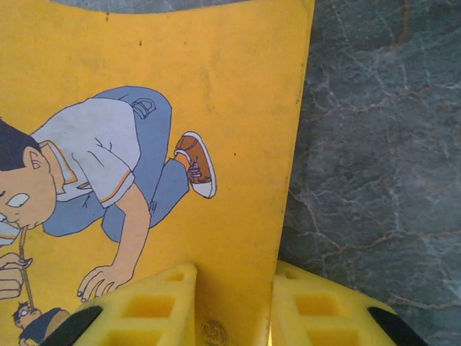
Operator: Where's the yellow book seen at (x=148, y=125) relative to the claw, left or right?
Robot: left
Operator: Project the fingertip-to-yellow book seen at (x=148, y=125) vector onto the approach axis: how long is it, in cm? Just the number.
Robot: 2.9
Operator: How far should the fingers shift up or down, in the wrist frame, to be in line with the yellow book seen at (x=148, y=125), in cm?
Robot: 4.3 up
